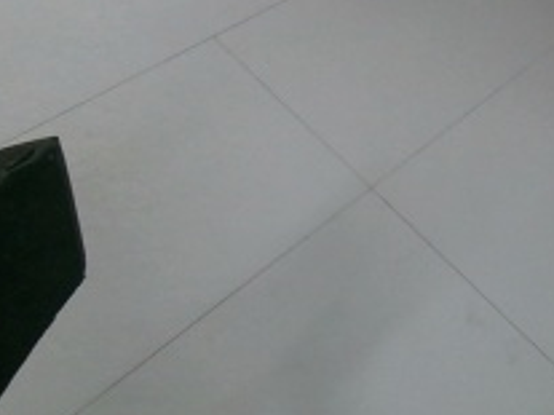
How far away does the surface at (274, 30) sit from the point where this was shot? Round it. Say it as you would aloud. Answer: twenty-five centimetres
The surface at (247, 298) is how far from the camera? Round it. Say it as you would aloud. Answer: nineteen centimetres
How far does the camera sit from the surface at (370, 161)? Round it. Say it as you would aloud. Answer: twenty-two centimetres
